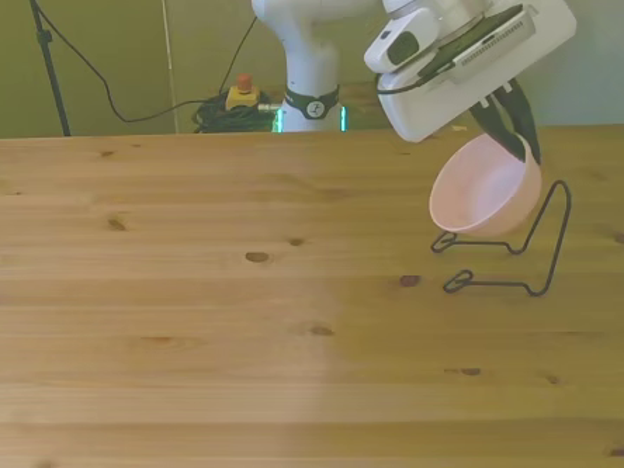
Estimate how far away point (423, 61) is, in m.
0.538
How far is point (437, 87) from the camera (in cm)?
55.4
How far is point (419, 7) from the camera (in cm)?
51.9
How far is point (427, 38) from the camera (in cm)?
52.5
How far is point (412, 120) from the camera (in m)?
0.561
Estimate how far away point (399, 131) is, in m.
0.567
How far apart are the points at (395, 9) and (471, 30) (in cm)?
7.4
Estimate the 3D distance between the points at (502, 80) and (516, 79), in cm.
1.7
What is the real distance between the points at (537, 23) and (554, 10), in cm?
1.9
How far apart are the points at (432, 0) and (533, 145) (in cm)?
19.2
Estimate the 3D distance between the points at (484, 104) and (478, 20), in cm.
8.6
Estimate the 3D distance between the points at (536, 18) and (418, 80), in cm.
12.4
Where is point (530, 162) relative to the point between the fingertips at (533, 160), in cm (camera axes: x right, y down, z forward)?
-0.9, 0.2, -1.1
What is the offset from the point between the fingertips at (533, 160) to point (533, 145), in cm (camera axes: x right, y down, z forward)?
-0.8, -1.6, -1.5
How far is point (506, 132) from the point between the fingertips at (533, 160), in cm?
5.0
